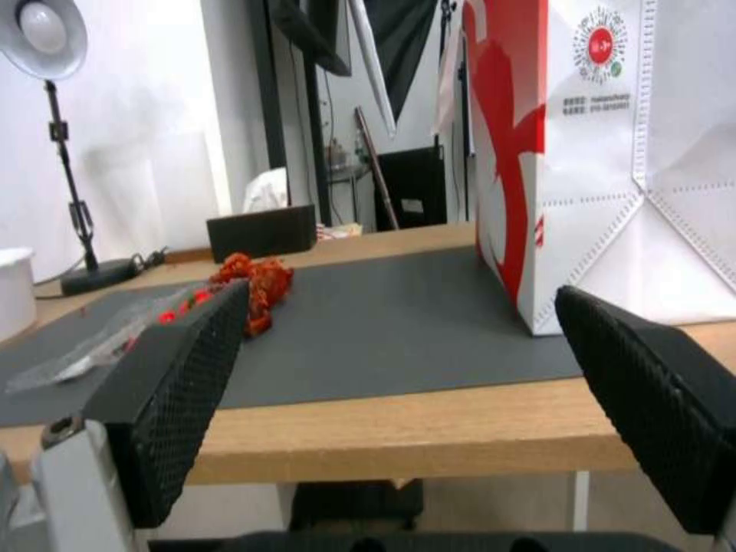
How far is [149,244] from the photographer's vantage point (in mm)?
989

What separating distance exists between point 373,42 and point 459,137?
146.6 centimetres

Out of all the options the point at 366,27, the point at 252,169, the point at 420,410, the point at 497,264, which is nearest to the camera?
the point at 420,410

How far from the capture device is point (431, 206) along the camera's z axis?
2821 mm

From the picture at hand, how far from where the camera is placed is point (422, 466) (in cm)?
25.0

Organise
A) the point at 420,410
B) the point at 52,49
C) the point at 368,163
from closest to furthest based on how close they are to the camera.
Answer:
the point at 420,410 → the point at 52,49 → the point at 368,163

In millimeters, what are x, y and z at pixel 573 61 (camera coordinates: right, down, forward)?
(172, -133, 309)

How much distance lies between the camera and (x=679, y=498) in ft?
0.252

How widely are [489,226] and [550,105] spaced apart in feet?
0.518

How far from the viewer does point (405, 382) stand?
0.319 meters

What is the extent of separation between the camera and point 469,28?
424 mm

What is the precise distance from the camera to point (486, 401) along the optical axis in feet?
0.919

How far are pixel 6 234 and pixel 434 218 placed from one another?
7.725 ft

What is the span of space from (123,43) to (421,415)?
1012mm

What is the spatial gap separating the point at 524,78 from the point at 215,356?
0.332 metres

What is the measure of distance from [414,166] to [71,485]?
9.342ft

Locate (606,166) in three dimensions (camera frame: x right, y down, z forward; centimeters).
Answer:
(20.7, -7.0, 32.1)

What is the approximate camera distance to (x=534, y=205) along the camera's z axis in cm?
33.2

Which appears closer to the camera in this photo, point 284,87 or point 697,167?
point 697,167

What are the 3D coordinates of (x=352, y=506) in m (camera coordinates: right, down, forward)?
(-0.057, 0.593, 1.254)

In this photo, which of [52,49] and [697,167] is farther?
[52,49]

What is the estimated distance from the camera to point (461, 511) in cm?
123.1

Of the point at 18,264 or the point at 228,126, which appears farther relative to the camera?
the point at 228,126
